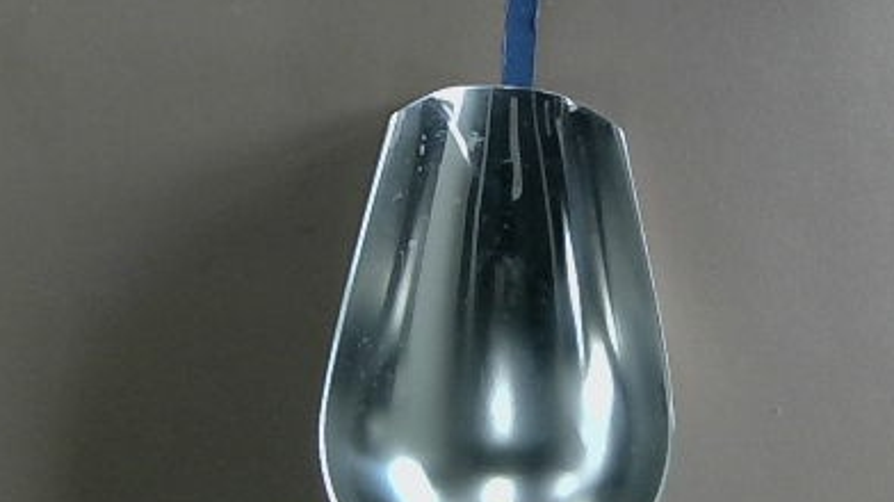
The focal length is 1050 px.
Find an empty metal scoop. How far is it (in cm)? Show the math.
Pixel: (498, 382)
Edge pixels: (331, 351), (664, 351)
Size in pixels = 664 - 331 = 333 px
Actual size ~ 9.8 cm
Depth = focal length * actual size / size in pixels = 1050 * 9.8 / 333 = 30.9 cm
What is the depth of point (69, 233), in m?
0.328
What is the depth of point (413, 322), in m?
0.305
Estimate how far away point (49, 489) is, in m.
0.325
